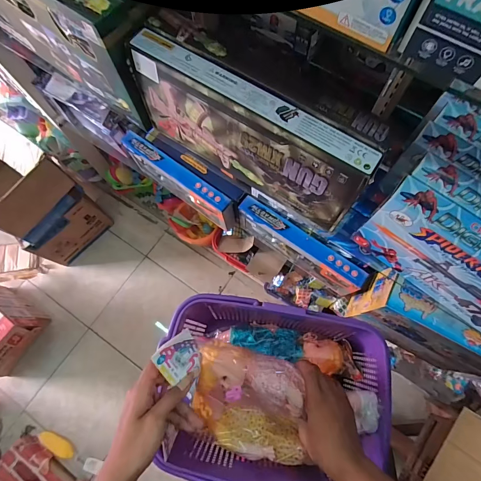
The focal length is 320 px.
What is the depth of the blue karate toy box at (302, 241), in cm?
83.9
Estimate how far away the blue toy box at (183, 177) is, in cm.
88.7
